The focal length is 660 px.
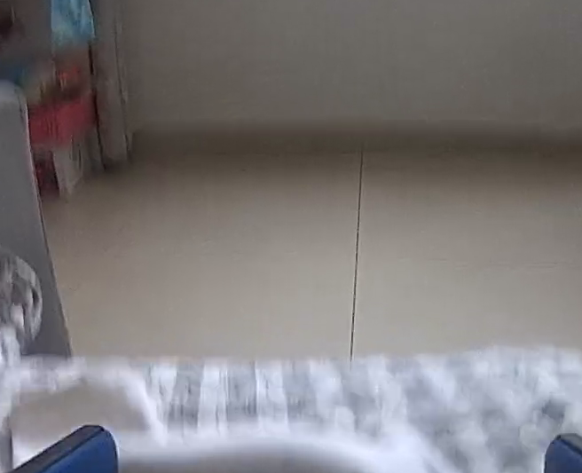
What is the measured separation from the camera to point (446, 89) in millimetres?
2019

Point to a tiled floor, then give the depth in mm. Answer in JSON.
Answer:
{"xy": [416, 239], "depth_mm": 1539}

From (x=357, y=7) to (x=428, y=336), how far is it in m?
1.186

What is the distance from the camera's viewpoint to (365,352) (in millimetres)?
1134

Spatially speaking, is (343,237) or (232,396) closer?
(232,396)

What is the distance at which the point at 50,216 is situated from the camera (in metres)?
1.800

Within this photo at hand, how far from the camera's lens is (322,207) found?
173.1 cm

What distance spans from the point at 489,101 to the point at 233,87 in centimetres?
81.9

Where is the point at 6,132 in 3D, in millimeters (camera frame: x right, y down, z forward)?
(-322, -120, 692)

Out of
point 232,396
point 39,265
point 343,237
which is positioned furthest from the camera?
point 343,237

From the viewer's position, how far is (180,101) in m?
2.121

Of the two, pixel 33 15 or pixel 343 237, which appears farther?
pixel 33 15

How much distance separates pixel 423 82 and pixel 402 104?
0.318 feet

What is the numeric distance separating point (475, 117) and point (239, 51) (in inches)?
30.77

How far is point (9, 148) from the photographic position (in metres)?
0.702

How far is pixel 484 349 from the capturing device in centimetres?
112.0

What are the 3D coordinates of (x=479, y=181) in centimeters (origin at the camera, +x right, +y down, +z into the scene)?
(54.4, -16.4, 185.9)

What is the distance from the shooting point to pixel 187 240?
1.601m
